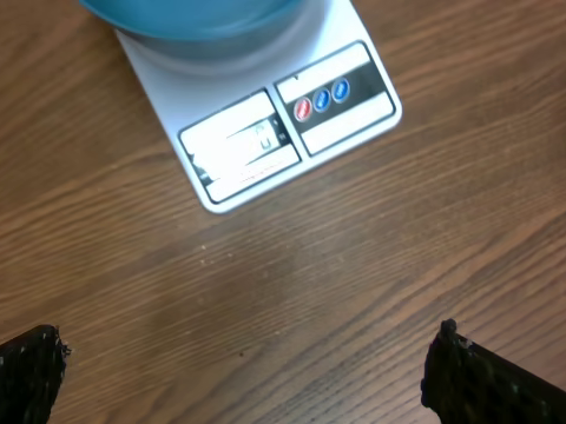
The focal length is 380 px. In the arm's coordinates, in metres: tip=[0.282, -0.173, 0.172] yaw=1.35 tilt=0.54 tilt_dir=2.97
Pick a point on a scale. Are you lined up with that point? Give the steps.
Scale: at (268, 111)
Where the gripper would land: (255, 280)
Gap right in the image ≈ 0.008 m
Gap up in the image ≈ 0.117 m
Image right, in the arm's axes = (cos(yaw), sin(yaw)) = (cos(1.35), sin(1.35)) = (0.219, 0.976)
Image up, in the arm's axes = (-sin(yaw), cos(yaw)) = (-0.976, 0.219)
Move = gap right × image right + gap up × image up = 0.008 × (0.219, 0.976) + 0.117 × (-0.976, 0.219) = (-0.112, 0.033) m
Target = tip + move = (0.282, -0.173) + (-0.112, 0.033) = (0.170, -0.140) m
Distance to move = √((-0.112)² + 0.033²) = 0.117 m
Lined up (within 0.02 m)? 0.117 ≥ 0.02, so no
